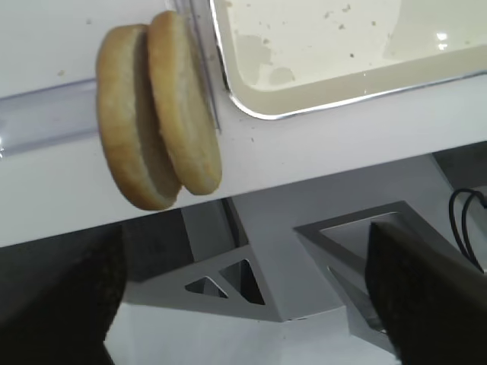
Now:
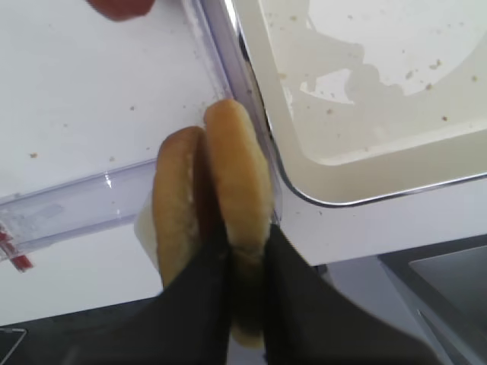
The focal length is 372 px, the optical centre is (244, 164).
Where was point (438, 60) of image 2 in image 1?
[349, 5]
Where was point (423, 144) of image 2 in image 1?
[335, 78]
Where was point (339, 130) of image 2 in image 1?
[272, 59]
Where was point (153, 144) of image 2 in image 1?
hidden
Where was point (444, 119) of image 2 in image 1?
[352, 55]
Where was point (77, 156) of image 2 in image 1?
[24, 66]
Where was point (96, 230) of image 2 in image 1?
[35, 150]
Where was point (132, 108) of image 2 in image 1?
[88, 22]
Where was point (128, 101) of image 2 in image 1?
[84, 13]
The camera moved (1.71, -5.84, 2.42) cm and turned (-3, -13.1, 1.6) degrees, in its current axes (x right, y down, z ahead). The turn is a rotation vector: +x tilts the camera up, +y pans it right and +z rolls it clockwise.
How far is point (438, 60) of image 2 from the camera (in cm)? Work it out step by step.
Match in image 1: (349, 5)
Lens distortion: small
With the camera's turn undone = (349, 5) rotated by (3, 13.1, -1.6) degrees = (448, -40)
Parallax in y = -40 - 60 = -100 px
Pixels from centre = -40 - 164 = -204 px
Depth = (focal length * move down - pixels from centre * move ahead) / parallax = (372 * (-5.84) - (-204) * 2.42) / (-100) = (-2172.48 - (-493.68)) / (-100) = -1678.8 / (-100) = 16.8 cm
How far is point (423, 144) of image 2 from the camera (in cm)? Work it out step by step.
Match in image 1: (335, 78)
Lens distortion: small
With the camera's turn undone = (335, 78) rotated by (3, 13.1, -1.6) degrees = (431, 44)
Parallax in y = 44 - 144 = -100 px
Pixels from centre = 44 - 164 = -120 px
Depth = (focal length * move down - pixels from centre * move ahead) / parallax = (372 * (-5.84) - (-120) * 2.42) / (-100) = (-2172.48 - (-290.4)) / (-100) = -1882.08 / (-100) = 18.8 cm
